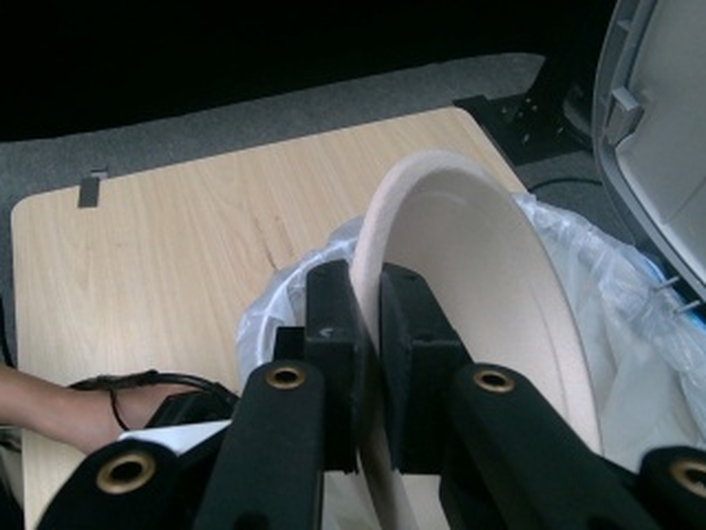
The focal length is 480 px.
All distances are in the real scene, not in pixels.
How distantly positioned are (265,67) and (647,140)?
4.023 feet

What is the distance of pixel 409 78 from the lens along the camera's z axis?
164.8 cm

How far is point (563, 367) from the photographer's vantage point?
8.07 inches

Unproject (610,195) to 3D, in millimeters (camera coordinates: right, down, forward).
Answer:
(139, -38, 272)

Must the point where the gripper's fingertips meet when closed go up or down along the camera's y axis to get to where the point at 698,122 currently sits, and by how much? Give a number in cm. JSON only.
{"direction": "up", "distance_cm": 6.4}

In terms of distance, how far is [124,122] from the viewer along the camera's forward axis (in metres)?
1.25

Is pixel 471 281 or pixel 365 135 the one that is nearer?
pixel 471 281

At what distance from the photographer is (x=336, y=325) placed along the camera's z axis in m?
0.08

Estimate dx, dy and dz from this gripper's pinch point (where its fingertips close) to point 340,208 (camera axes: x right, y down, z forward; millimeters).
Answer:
(-15, -73, 460)

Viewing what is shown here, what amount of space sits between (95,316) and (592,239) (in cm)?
43.5

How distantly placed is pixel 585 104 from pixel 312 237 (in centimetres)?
135.3

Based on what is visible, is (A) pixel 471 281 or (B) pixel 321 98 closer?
(A) pixel 471 281

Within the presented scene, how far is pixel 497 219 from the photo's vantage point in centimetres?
20.8

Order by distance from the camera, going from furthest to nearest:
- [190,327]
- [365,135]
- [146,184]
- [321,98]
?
[321,98]
[365,135]
[146,184]
[190,327]

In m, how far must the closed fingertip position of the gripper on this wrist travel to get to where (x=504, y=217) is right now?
0.12

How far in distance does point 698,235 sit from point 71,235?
542 mm

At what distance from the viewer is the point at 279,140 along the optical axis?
1443 millimetres

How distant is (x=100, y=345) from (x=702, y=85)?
477 mm

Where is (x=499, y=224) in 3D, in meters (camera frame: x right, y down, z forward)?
(0.062, -0.017, 0.209)

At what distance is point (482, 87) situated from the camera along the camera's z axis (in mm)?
1691

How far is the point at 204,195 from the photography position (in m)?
0.56

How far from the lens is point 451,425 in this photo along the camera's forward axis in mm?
74

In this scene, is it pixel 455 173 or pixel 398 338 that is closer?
pixel 398 338

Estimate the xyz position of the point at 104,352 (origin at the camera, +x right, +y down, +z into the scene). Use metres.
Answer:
(-0.239, 0.084, 0.443)

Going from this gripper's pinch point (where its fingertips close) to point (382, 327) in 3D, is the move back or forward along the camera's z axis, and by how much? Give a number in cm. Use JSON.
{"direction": "back", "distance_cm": 1.8}

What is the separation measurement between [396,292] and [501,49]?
176.3 cm

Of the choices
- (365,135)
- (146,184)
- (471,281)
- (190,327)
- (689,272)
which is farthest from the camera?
(365,135)
